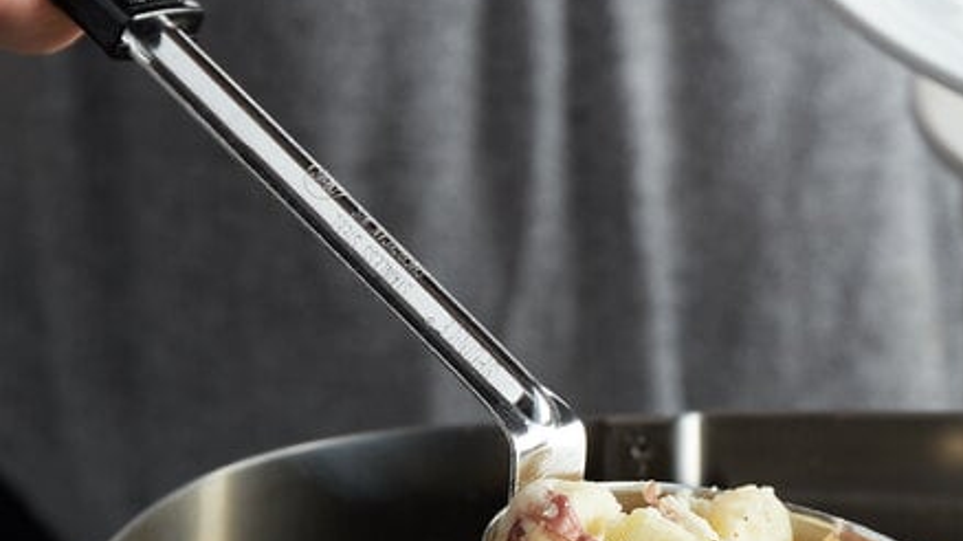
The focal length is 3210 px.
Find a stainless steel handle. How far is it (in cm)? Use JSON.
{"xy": [366, 249], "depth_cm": 61.6}
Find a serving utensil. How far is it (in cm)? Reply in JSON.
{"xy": [544, 438], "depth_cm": 61.9}
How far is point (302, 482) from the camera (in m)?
0.713
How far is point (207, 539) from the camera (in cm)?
69.2
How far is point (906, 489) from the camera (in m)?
0.727
